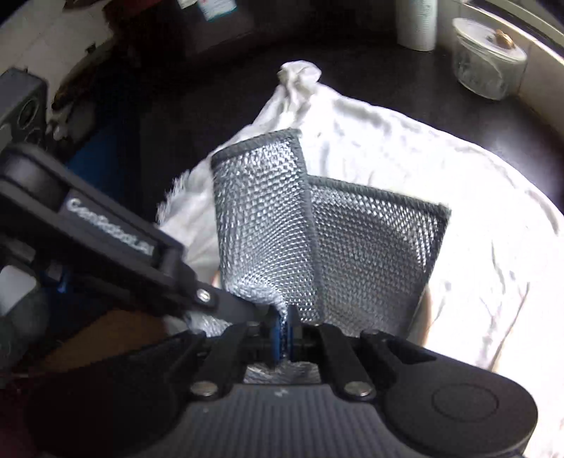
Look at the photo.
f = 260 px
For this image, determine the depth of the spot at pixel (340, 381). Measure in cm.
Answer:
Somewhere near 5.8 centimetres.
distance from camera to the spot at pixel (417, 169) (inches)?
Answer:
Looks like 8.1 inches.
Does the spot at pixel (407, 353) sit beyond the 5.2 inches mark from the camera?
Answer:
nope
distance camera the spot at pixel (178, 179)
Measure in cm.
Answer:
About 27.2 centimetres.
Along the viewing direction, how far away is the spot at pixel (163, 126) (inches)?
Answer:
Approximately 13.1 inches.
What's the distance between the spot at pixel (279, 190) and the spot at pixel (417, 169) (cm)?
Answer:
I'd say 16.0 centimetres.
